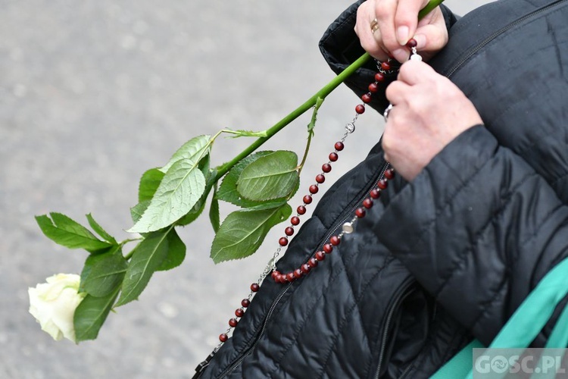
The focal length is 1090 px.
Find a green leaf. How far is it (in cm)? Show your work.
Position in the image: (143, 265)
Edge pixels: (117, 306), (172, 227)
Size in pixels = sqrt((172 - 117)^2 + (306 - 227)^2) = 96 px
Actual size ≈ 7.3 cm
Distance from the camera = focal length * actual size / size in pixels = 1090 * 7.3 / 96 = 82.9 cm
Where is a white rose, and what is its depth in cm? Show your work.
Position in the image: (56, 305)
Edge pixels: (54, 339), (58, 274)
Size in pixels = sqrt((58 - 54)^2 + (339 - 274)^2) = 65 px
Actual size ≈ 5.2 cm
Distance from the camera = focal length * actual size / size in pixels = 1090 * 5.2 / 65 = 87.2 cm
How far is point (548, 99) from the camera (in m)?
0.65
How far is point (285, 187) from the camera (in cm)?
78.2
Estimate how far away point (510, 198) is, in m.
0.62
